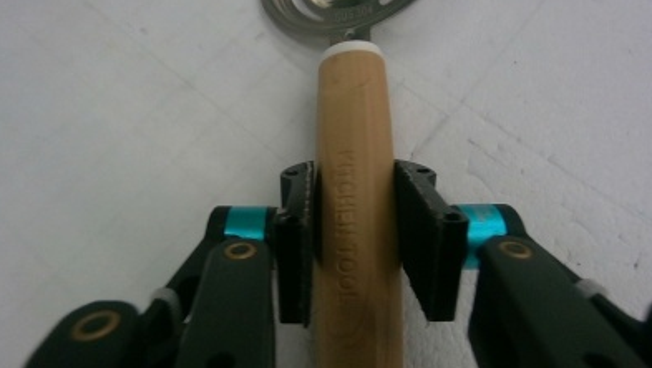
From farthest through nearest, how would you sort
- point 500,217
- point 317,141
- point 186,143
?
point 186,143 > point 317,141 > point 500,217

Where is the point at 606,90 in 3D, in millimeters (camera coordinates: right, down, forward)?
(97, -32, 126)

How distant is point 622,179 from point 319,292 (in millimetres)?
103

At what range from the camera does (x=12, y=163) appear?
0.375 feet

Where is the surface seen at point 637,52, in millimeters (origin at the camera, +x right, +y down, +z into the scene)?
(112, -47, 131)

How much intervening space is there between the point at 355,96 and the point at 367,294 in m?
0.05

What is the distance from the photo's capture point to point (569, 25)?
135 mm

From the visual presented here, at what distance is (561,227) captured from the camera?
10.9 cm

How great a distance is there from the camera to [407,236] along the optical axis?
0.08 metres

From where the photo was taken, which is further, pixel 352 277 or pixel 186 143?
pixel 186 143

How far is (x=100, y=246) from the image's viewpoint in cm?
10.6

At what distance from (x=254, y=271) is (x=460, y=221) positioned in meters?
0.04

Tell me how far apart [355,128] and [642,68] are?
0.11 m

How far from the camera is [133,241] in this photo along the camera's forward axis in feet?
0.35

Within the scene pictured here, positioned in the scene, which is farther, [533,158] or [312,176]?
[533,158]

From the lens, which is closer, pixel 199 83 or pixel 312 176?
pixel 312 176

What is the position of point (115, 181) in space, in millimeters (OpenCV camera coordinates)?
(-67, -1, 113)

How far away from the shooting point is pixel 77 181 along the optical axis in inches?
4.43

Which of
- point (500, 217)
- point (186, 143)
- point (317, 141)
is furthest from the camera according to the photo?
point (186, 143)

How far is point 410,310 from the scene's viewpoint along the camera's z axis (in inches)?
3.99

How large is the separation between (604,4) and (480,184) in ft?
0.30

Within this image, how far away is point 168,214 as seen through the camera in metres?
0.11

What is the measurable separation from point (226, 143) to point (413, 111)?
0.208 feet
